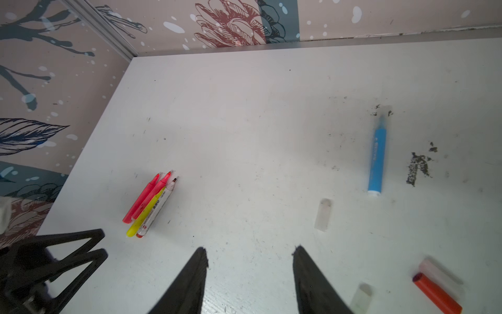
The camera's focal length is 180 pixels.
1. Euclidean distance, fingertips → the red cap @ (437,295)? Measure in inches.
My estimate: 9.9 in.
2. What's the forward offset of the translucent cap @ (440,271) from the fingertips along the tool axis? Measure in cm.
I'd say 6.5 cm.
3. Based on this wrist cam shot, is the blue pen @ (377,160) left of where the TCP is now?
No
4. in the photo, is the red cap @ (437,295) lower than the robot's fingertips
Yes.
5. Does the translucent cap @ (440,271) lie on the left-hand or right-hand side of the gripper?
The answer is right.
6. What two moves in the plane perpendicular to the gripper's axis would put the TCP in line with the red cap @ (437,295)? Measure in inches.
To line the gripper up with the red cap @ (437,295) in its own frame, it should move 8.3 in right and 5.2 in down.
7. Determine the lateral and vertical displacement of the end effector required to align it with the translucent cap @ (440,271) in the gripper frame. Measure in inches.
You'd move 9.0 in right and 4.9 in down.
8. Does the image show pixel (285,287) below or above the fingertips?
In the image, pixel (285,287) is below the fingertips.
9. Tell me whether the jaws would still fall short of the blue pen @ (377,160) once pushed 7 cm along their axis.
Yes
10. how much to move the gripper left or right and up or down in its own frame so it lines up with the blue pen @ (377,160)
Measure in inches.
It's 7.4 in right and 1.4 in down in the gripper's frame.
